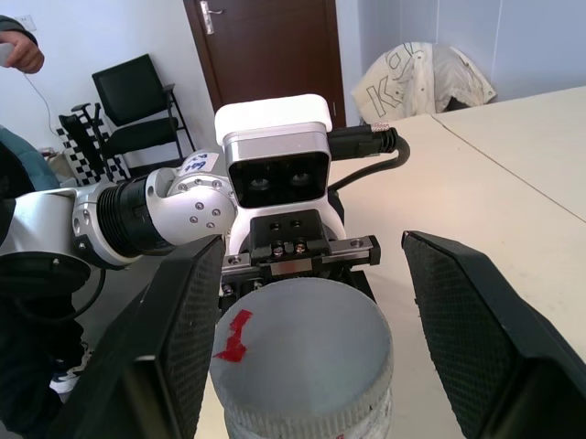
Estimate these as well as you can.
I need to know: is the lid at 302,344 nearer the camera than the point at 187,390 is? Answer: no
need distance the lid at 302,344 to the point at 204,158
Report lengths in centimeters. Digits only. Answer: 19.1
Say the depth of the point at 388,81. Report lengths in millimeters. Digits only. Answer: 1371
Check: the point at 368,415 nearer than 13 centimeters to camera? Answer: yes
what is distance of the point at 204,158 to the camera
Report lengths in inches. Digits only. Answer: 10.2
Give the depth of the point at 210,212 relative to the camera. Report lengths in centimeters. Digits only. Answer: 24.8
